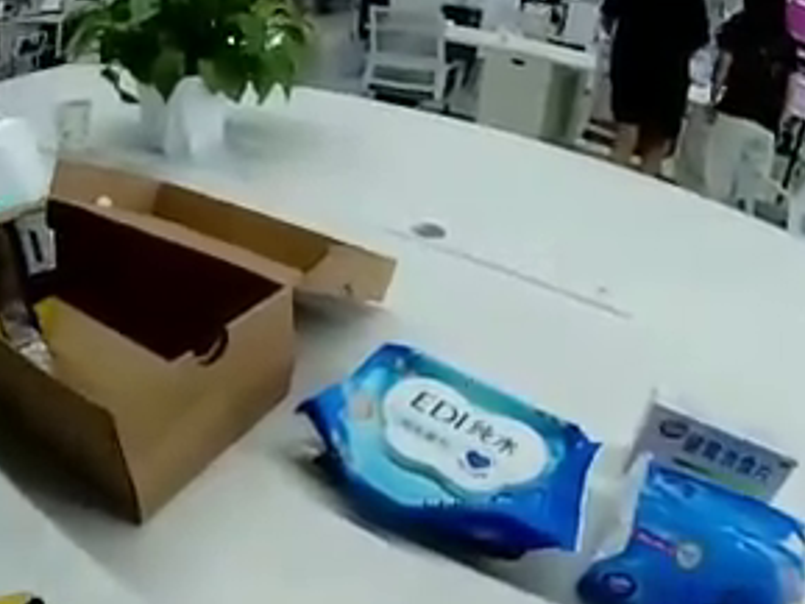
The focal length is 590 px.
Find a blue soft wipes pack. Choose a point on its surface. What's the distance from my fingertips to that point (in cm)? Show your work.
Where the fingertips would meet: pixel (417, 577), depth ≈ 12.8 cm
Blue soft wipes pack: pixel (438, 455), depth ≈ 34.5 cm
Forward = object depth - fingertip depth = 34.5 - 12.8 = 21.7 cm
Right of the fingertips ≈ 3.1 cm
Down from the fingertips ≈ 1.5 cm
Distance = sqrt(forward^2 + right^2 + down^2) = sqrt(21.7^2 + 3.1^2 + 1.5^2) = 22.0 cm
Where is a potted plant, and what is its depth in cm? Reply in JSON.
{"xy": [204, 40], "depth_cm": 74.6}
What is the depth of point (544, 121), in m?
3.088
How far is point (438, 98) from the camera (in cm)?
330.8
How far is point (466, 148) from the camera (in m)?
1.013
